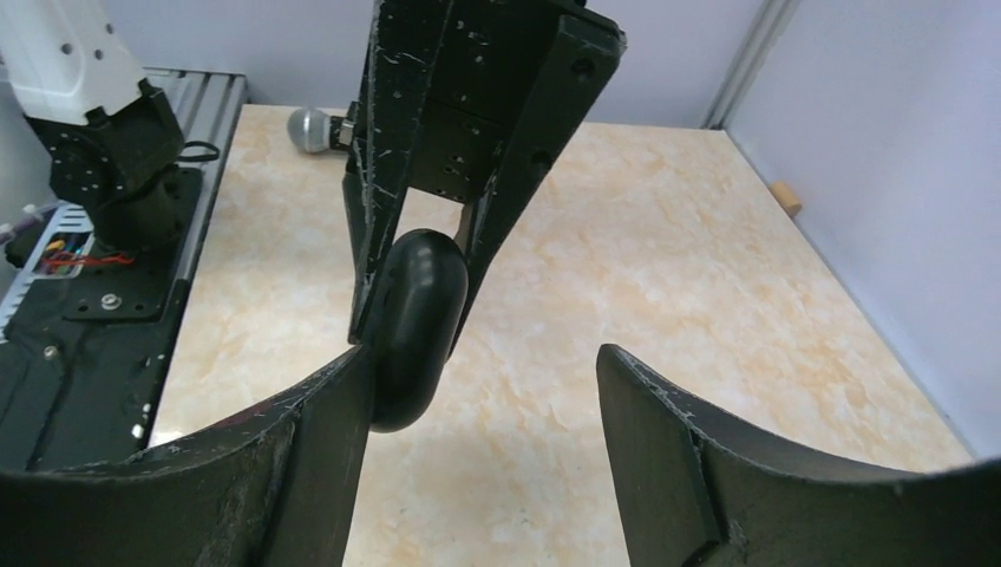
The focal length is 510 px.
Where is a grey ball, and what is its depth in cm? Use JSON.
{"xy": [309, 129], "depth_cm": 57.5}
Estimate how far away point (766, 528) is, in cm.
5.8
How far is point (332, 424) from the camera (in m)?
0.11
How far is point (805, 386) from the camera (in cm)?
49.7
